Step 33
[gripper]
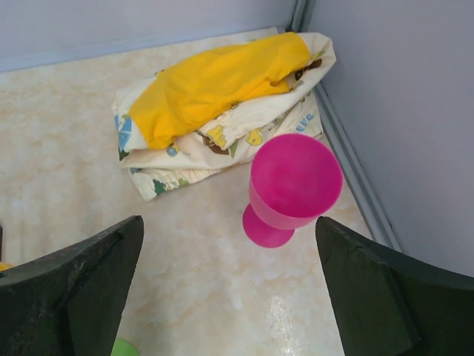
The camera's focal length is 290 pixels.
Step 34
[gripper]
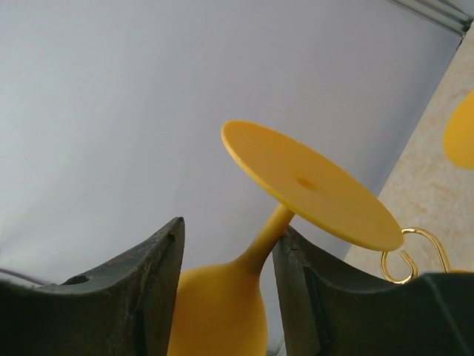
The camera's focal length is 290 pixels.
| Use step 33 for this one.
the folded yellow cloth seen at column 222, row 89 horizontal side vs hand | Left. |
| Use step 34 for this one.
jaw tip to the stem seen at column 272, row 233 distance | 3.2cm. |
